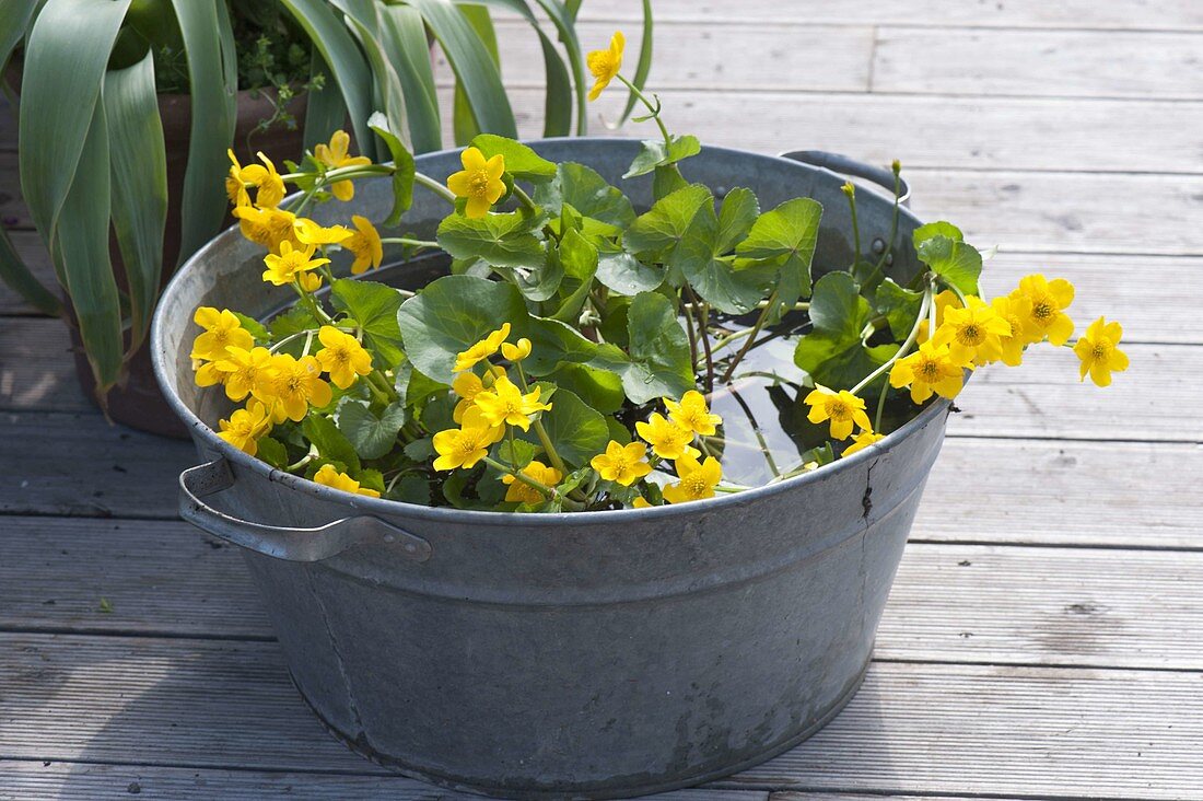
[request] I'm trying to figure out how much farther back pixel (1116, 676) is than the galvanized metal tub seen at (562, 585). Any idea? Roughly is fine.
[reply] Around 1 ft, I think.
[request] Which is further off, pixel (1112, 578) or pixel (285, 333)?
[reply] Pixel (1112, 578) is more distant.
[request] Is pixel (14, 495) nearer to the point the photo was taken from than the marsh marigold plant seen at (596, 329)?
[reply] No.
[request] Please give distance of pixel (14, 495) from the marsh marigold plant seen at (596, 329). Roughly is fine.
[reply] ~2 ft
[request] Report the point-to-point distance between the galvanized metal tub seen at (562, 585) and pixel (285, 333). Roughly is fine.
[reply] Estimated: 1 ft.
